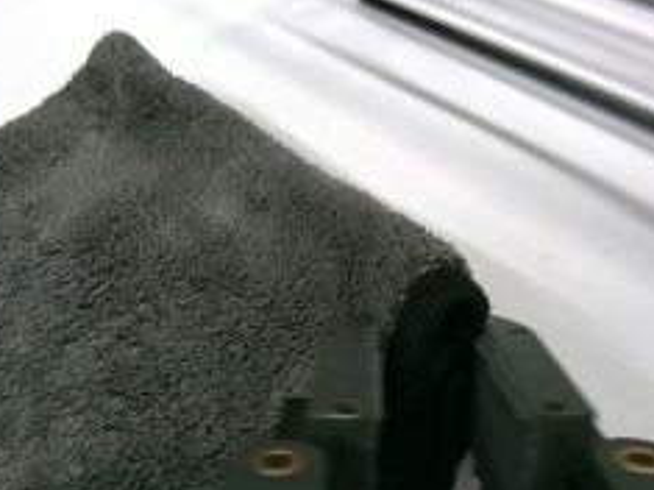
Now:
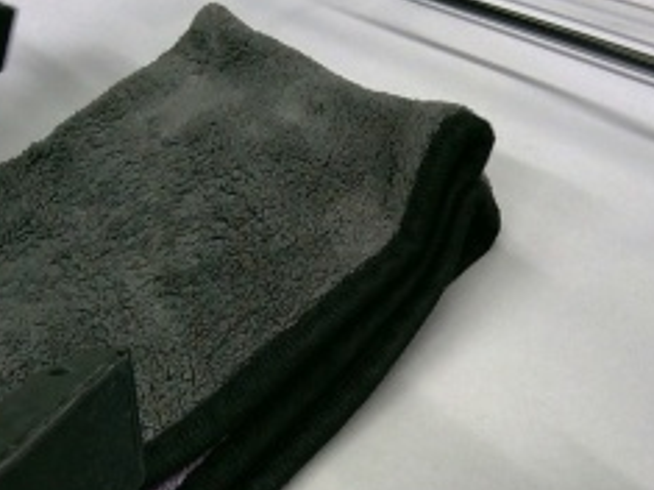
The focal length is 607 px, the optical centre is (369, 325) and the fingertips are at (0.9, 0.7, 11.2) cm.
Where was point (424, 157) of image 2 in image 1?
[400, 318]
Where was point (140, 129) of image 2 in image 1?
[11, 224]
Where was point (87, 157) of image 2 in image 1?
out of view
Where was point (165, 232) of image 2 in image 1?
[35, 410]
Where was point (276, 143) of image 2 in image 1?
[201, 261]
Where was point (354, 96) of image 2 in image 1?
[309, 190]
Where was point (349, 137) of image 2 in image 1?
[303, 258]
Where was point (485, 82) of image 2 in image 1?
[483, 151]
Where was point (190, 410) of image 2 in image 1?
out of view
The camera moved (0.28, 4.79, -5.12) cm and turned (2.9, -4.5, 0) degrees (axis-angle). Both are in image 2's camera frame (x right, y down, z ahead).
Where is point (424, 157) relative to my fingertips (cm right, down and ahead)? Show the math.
In image 1: (400, 318)
Lens distortion: small
Without the rotation = (400, 318) rotated by (-2.9, 4.5, 0) degrees = (448, 349)
Shift in y = 349 - 157 = 192 px
Pixels from centre = 349 - 325 = 24 px
Depth = (focal length · move down - pixels from centre · move ahead) / shift = (607 · 4.79 - 24 · (-5.12)) / 192 = (2907.53 - (-122.88)) / 192 = 3030.41 / 192 = 15.8 cm
Right of the camera = (x - centre x) · depth / focal length = (424 - 369) · 15.8 / 607 = 1.4 cm
Down from the camera = (y - centre y) · depth / focal length = (157 - 325) · 15.8 / 607 = -4.4 cm
From the fingertips = (right, down, depth) - fingertips = (1.4, -4.4, 15.8) - (0.9, 0.7, 11.2) = (0.5, -5.1, 4.6) cm
Is that point where the fingertips would close? no
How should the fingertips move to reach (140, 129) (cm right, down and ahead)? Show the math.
In image 1: (11, 224)
Lens distortion: small
Without the rotation = (11, 224) rotated by (-2.9, 4.5, 0) degrees = (75, 259)
Shift in y = 259 - 129 = 130 px
Pixels from centre = 259 - 325 = -66 px
Depth = (focal length · move down - pixels from centre · move ahead) / shift = (607 · 4.79 - (-66) · (-5.12)) / 130 = (2907.53 - 337.92) / 130 = 2569.61 / 130 = 19.8 cm
Right of the camera = (x - centre x) · depth / focal length = (140 - 369) · 19.8 / 607 = -7.5 cm
Down from the camera = (y - centre y) · depth / focal length = (129 - 325) · 19.8 / 607 = -6.4 cm
From the fingertips = (right, down, depth) - fingertips = (-7.5, -6.4, 19.8) - (0.9, 0.7, 11.2) = (-8.4, -7.1, 8.6) cm
Is that point where the fingertips would close? no
